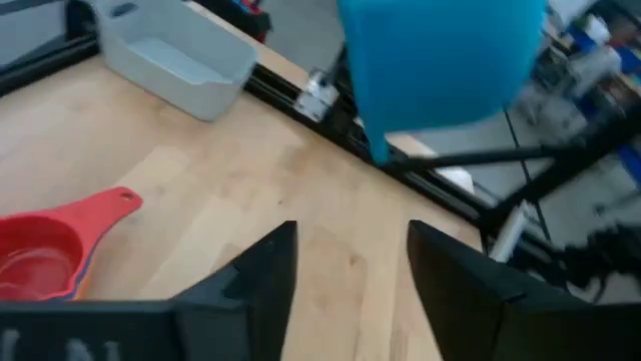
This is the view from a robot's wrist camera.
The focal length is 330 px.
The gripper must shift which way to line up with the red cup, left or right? left
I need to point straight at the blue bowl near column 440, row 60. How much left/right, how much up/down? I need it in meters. right 0.037, up 0.058
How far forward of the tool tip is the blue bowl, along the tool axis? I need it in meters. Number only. 0.044
